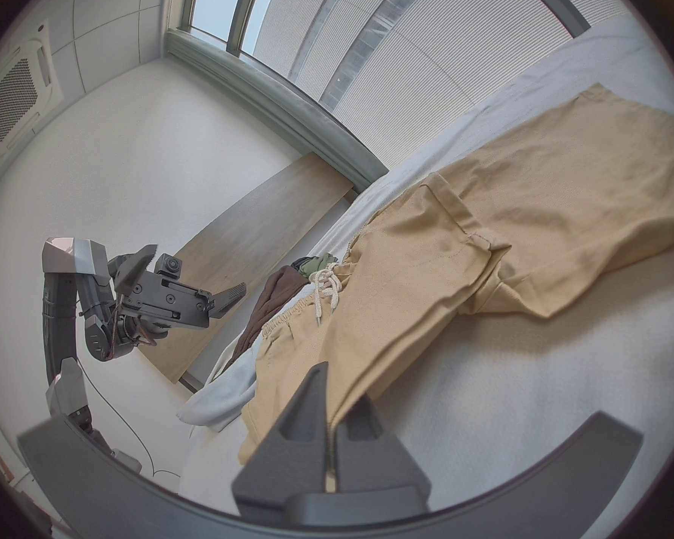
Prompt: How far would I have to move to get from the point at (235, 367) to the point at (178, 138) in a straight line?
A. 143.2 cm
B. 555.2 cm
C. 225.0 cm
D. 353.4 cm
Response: A. 143.2 cm

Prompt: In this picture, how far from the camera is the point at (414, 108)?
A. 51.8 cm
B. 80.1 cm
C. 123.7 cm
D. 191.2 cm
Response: B. 80.1 cm

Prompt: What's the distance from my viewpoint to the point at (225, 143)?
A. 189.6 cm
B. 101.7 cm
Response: B. 101.7 cm

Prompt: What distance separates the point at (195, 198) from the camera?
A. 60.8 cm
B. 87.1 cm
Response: B. 87.1 cm

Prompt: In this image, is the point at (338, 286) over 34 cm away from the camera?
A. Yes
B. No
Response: B. No

